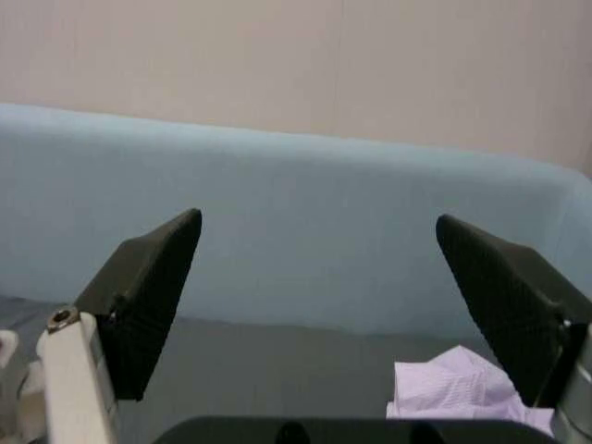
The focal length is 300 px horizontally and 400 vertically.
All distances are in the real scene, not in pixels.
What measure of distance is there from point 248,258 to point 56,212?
49.5 centimetres

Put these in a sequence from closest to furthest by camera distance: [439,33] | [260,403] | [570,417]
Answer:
[570,417] → [260,403] → [439,33]

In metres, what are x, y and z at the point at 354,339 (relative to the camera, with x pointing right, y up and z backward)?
(0.151, -0.214, -0.736)

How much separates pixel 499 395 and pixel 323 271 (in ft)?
1.342

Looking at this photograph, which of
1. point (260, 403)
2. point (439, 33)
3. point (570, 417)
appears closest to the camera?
point (570, 417)

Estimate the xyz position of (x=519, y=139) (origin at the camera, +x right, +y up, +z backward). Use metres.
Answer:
(0.572, 0.161, -0.751)

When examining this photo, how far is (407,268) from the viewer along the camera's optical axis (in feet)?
2.521

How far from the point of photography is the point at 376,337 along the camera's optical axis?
0.753 m

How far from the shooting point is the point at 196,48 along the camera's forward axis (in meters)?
0.736

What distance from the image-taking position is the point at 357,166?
715mm

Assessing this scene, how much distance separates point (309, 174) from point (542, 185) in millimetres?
559

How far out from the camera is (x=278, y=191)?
0.732 meters

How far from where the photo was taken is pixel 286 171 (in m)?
0.722

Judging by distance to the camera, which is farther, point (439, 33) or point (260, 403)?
point (439, 33)

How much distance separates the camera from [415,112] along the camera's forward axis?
0.757 metres

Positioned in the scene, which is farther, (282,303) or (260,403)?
(282,303)

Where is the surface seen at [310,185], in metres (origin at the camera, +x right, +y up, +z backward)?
(0.041, 0.070, -0.727)

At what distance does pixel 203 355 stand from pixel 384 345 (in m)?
0.421

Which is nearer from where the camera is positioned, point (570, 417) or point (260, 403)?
point (570, 417)

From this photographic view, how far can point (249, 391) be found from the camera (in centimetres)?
57.4

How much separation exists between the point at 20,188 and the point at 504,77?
1208 mm

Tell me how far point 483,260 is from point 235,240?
695 mm

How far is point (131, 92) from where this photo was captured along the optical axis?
0.767m
